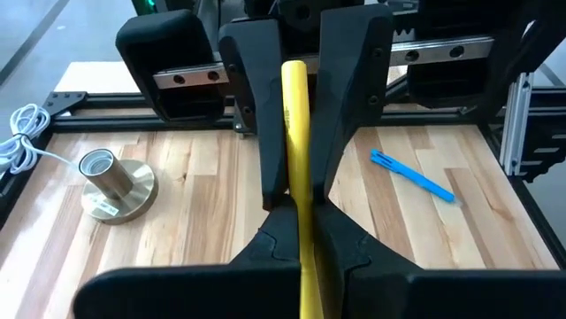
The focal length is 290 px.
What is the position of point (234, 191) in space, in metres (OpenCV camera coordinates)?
(-0.073, 0.043, 0.417)

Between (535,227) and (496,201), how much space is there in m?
0.056

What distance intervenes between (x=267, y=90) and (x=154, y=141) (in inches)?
16.07

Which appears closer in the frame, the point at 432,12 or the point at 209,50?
the point at 432,12

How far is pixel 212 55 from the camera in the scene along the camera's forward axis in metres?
0.162

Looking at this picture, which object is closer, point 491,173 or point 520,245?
point 520,245

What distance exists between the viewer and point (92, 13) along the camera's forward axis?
2.150 metres

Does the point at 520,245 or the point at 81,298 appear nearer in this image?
the point at 81,298

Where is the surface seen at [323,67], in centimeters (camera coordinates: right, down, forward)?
(1.5, -3.7, 11.3)

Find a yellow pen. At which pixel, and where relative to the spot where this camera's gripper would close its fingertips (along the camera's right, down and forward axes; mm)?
(296, 133), offset (-6, -29, -10)

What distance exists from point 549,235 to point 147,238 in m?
0.543

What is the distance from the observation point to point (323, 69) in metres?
0.112

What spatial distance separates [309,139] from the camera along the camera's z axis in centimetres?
10.1

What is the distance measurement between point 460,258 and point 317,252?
14.21 inches

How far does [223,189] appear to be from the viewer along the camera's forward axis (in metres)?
0.418

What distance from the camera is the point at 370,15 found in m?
0.114

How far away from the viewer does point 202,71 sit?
0.155 m

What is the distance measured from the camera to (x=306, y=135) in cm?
10.0
